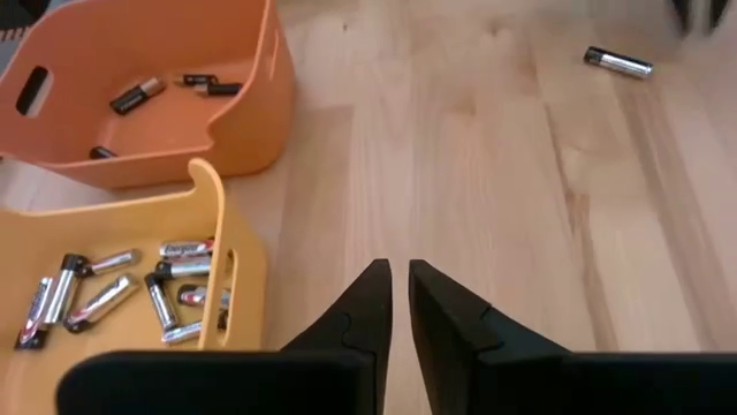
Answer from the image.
Q: how far away is the dark battery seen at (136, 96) from the gripper's fingertips in x, y and z? use m and camera axes x right, y down, z forward, measuring from the fingertips.
A: (-0.222, -0.123, 0.224)
